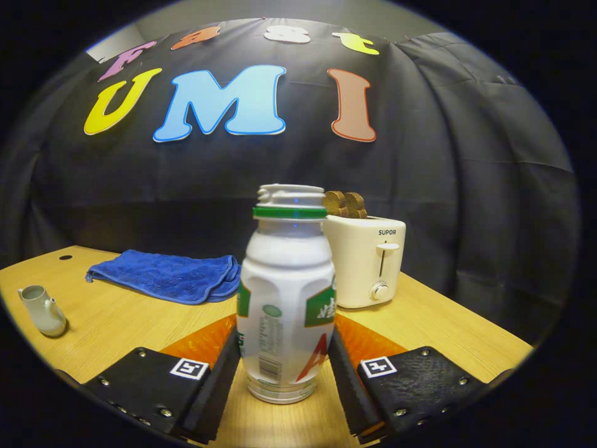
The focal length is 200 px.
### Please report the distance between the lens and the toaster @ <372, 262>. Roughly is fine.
11 in.

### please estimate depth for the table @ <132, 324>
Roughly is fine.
7 in.

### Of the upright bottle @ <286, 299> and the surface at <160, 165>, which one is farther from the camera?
The surface at <160, 165>.

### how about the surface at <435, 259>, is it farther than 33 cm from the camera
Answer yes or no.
Yes.

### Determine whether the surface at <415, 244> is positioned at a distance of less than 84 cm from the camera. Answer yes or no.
Yes.

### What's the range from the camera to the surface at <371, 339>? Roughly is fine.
4 in.

